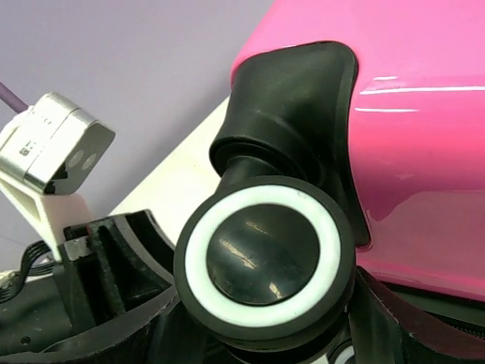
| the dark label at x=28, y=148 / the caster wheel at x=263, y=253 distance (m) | 0.15 |
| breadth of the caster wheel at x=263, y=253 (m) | 0.05 |
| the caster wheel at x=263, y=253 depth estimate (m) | 0.10 |
